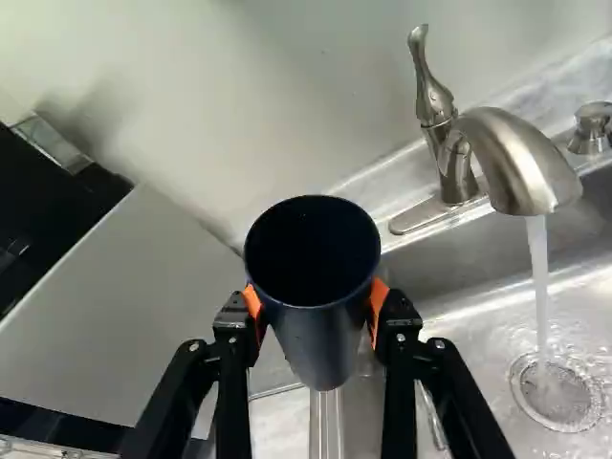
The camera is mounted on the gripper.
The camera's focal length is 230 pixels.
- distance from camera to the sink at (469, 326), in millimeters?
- ~454 millimeters.
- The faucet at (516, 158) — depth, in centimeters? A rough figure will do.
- ~16 centimeters.
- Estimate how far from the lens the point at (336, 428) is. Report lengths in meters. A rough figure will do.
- ~0.29 meters.
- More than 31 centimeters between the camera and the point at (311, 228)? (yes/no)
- No.
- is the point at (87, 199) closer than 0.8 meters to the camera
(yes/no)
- Yes.
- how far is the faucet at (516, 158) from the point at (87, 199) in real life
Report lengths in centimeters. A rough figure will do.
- ~53 centimeters.
